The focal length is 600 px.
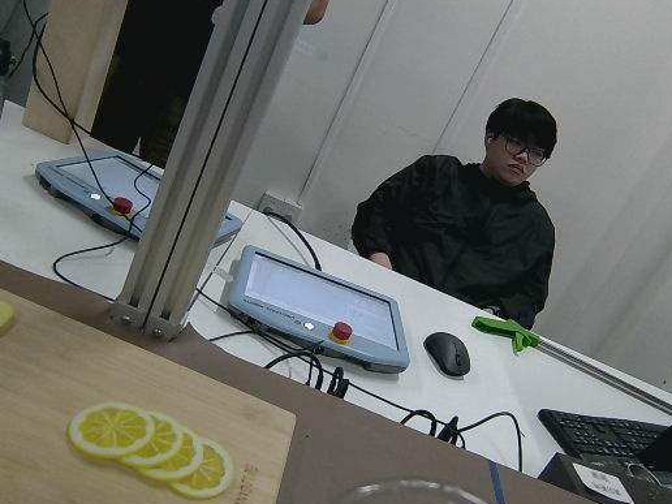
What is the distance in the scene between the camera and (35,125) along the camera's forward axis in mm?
1188

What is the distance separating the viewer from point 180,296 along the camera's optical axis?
0.586m

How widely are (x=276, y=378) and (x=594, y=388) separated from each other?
0.875m

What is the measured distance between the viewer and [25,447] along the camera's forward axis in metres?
0.418

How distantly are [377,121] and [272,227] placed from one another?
1341 millimetres

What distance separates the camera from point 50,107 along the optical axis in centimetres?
117.3

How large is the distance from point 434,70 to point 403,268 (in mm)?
1061

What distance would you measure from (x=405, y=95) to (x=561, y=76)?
62.0 cm

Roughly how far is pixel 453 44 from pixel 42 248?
1.900 metres

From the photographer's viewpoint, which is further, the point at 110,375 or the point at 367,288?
the point at 367,288

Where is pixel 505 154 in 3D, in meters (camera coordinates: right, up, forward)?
(0.492, 0.283, 1.733)

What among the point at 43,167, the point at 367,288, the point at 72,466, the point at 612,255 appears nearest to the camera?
the point at 72,466

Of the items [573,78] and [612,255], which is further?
[612,255]

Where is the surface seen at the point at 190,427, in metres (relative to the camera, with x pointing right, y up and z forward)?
(-0.119, -0.145, 0.497)

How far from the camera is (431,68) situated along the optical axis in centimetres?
238.3

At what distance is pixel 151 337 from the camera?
59.3 cm

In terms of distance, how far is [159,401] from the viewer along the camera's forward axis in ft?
1.672

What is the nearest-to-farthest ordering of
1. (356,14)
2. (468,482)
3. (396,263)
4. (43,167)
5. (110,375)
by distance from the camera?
(110,375) → (468,482) → (43,167) → (396,263) → (356,14)

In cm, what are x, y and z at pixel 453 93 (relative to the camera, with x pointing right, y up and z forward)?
(47.3, 63.8, 241.1)

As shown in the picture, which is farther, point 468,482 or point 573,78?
point 573,78

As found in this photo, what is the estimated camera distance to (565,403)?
113.0 cm

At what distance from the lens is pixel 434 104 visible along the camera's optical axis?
2435 mm

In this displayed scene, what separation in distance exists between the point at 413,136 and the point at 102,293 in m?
1.867
